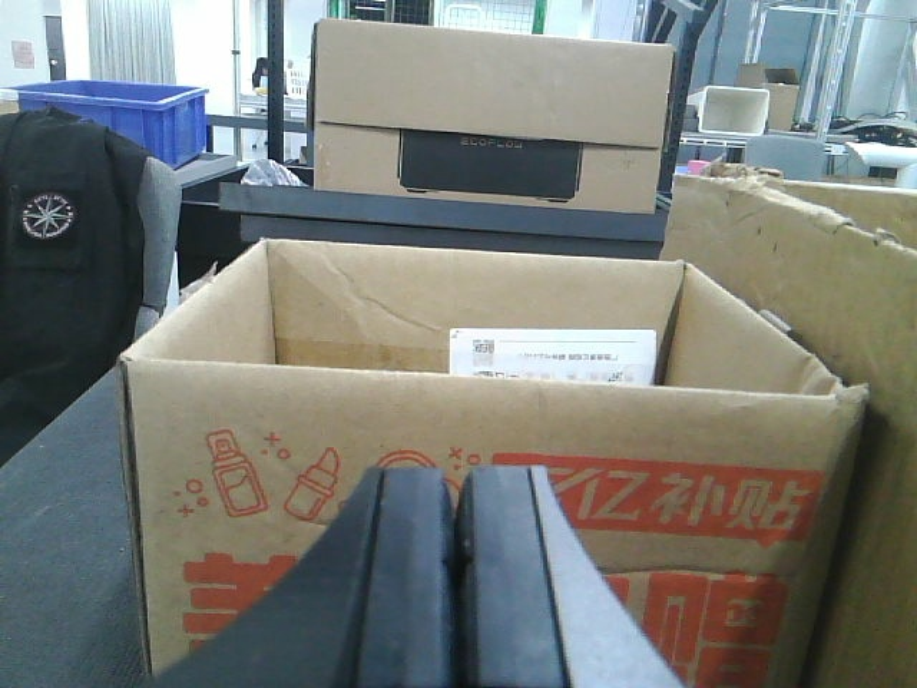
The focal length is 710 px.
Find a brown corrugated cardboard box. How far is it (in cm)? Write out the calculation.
Location: (294, 379)
Opposite edges: (125, 451), (845, 474)
Size in the image = sqrt((845 - 125)^2 + (474 - 451)^2) = 720 px
Real size ≈ 21.2 cm
Depth = focal length * real size / size in the image = 710 * 21.2 / 720 = 20.9 cm
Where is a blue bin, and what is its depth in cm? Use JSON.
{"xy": [158, 115], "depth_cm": 164.9}
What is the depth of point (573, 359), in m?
0.34
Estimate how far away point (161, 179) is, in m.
1.21
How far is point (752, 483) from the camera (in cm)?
21.0
